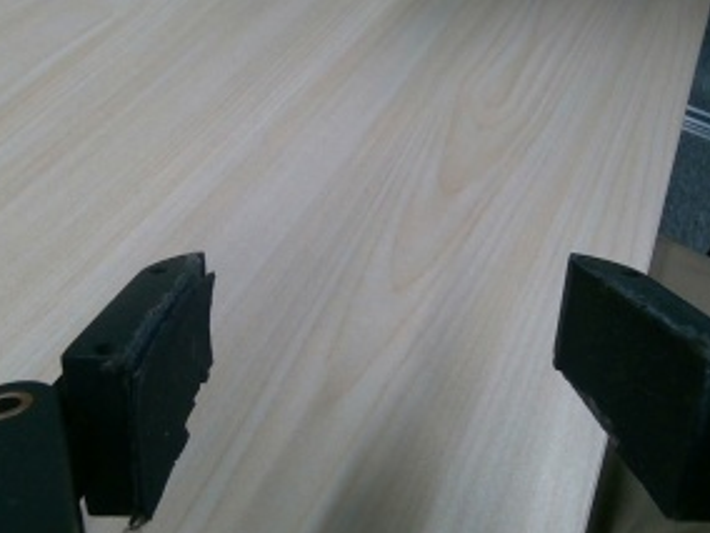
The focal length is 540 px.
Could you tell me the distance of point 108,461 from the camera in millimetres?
66

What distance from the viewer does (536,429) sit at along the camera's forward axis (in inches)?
5.73

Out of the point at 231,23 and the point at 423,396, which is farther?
the point at 231,23

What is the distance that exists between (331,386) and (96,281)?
7.5 centimetres

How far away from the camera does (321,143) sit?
194 mm

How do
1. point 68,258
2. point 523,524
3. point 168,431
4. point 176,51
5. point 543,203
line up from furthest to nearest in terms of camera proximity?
point 176,51
point 543,203
point 68,258
point 523,524
point 168,431

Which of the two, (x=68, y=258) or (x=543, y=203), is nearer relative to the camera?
(x=68, y=258)

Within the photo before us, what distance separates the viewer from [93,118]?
0.19 meters

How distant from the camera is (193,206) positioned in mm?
174

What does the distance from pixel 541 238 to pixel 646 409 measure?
106 mm

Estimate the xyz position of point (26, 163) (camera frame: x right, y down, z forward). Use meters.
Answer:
(-0.110, -0.034, 0.177)

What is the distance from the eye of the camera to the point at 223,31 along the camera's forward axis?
22.4cm

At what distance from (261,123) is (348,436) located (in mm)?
116

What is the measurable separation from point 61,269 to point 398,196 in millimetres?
108

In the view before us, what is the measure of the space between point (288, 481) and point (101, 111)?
14.6 centimetres

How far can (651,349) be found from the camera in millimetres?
79

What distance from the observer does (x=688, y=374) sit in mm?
72

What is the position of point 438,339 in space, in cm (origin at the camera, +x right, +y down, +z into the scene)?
(2.4, 2.1, 15.7)

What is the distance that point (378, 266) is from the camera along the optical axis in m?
0.17

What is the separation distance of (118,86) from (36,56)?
0.04 meters

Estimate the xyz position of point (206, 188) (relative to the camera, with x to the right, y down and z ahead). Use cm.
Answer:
(-4.9, -2.6, 17.9)

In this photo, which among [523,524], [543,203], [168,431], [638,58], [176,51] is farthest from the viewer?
[638,58]

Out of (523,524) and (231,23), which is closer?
(523,524)
